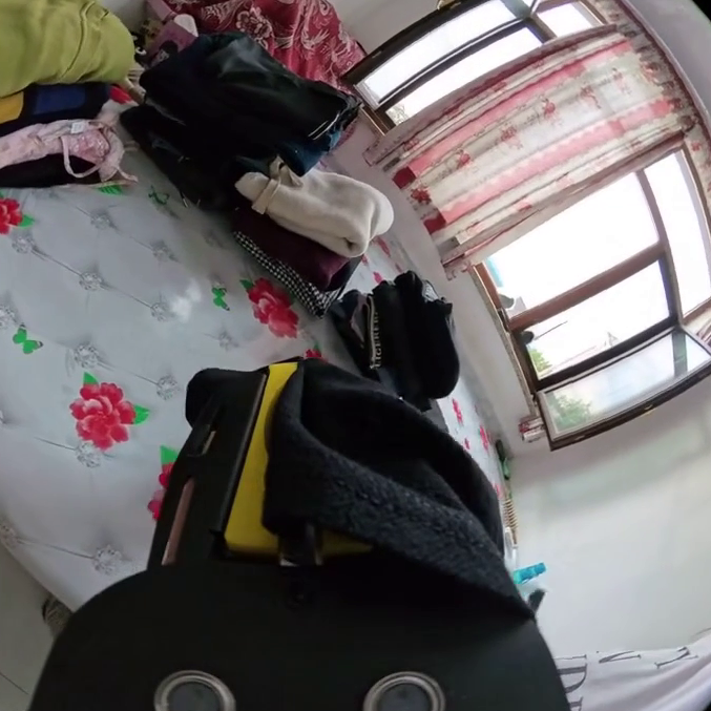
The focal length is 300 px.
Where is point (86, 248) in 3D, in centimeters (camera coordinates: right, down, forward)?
(-37.5, -16.1, 29.0)

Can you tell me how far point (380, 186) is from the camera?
169.9 centimetres

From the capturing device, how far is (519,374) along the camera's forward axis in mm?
1984

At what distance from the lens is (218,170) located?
48.1 cm

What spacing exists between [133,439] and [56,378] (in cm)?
11.7

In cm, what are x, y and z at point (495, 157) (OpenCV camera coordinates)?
(85.3, -113.5, 141.8)

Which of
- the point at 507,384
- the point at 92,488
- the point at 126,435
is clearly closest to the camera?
the point at 92,488

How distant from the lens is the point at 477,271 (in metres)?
1.903

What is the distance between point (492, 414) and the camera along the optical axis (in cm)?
216.9

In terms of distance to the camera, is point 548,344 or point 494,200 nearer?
point 494,200

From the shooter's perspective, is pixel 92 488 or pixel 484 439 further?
pixel 484 439

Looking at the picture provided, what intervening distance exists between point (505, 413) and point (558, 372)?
1.944ft

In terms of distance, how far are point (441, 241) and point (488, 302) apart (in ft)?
1.632

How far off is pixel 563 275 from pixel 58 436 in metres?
2.597

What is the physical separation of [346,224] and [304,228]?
3.31 inches

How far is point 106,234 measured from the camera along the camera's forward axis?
324 mm

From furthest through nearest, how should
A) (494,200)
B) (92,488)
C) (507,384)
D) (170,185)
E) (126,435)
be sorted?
(507,384) > (494,200) > (170,185) > (126,435) > (92,488)

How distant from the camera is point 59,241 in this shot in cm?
25.2

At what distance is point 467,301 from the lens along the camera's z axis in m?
1.860

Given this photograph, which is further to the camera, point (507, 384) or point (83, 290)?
point (507, 384)

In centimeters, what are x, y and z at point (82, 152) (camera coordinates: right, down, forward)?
(-39.1, -31.8, 25.2)

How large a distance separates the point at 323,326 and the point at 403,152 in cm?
144.7

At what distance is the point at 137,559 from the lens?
21.1cm
